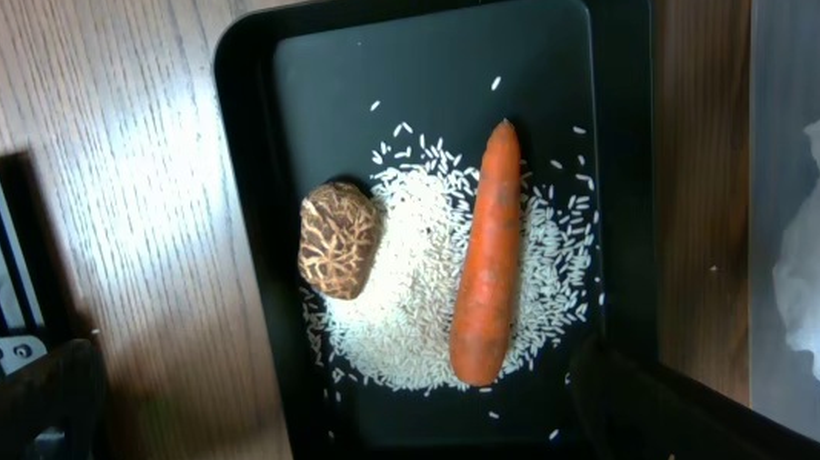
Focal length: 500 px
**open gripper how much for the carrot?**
2.4 centimetres.

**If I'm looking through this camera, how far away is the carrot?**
24.9 centimetres.

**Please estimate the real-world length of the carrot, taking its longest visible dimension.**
13.4 centimetres.

